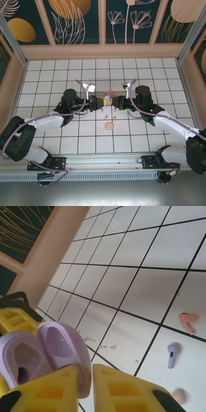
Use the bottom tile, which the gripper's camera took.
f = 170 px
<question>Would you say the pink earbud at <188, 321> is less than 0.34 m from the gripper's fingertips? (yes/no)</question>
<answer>Yes.</answer>
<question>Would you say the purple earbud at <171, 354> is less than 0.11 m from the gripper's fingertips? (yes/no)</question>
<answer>No.</answer>
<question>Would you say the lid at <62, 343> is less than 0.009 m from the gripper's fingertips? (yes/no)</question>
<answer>No.</answer>
